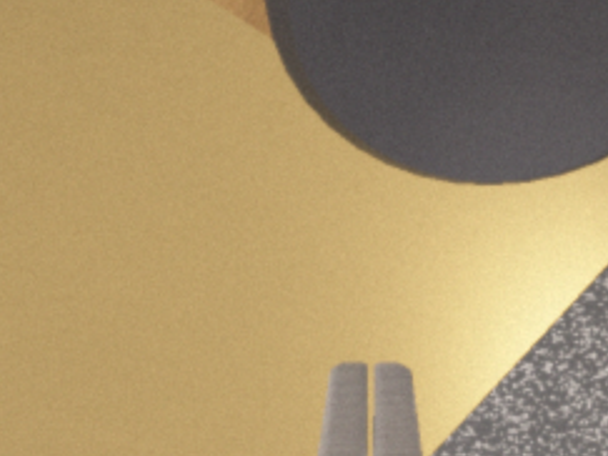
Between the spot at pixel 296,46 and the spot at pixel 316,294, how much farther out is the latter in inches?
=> 8.1in
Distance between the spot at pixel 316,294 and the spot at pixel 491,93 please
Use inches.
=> 8.3in
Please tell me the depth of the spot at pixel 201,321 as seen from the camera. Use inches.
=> 14.2in
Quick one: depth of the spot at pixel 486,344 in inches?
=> 14.0in
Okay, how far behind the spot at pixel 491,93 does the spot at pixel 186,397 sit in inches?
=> 9.8in
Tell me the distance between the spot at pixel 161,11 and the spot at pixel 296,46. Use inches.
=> 5.8in
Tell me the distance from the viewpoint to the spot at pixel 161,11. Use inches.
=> 10.9in
